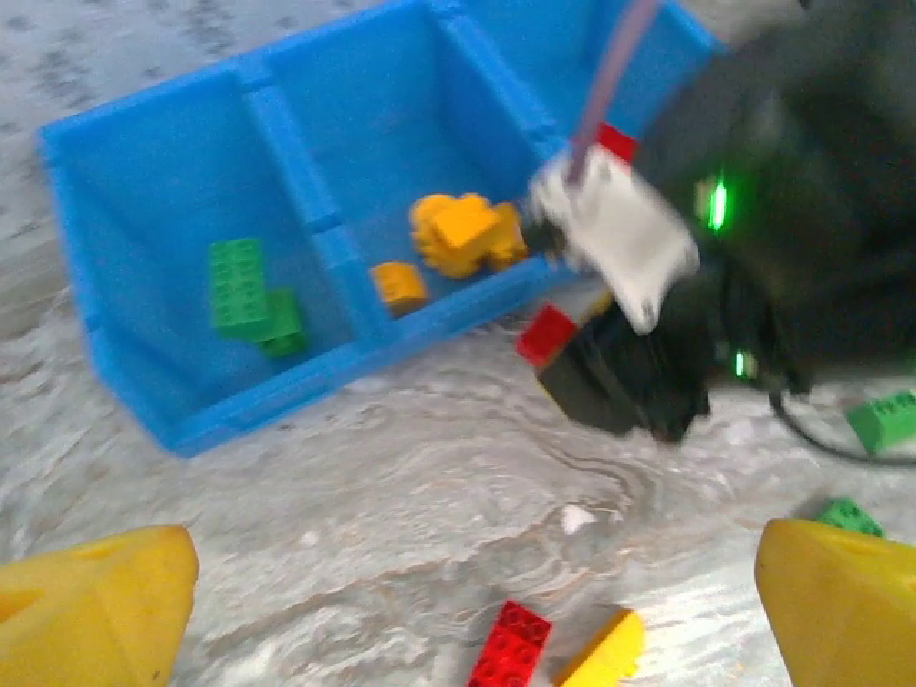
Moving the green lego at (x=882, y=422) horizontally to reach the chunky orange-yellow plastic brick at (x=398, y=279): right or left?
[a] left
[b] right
a
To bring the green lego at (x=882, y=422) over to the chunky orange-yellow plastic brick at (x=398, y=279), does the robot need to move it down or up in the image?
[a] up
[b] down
a
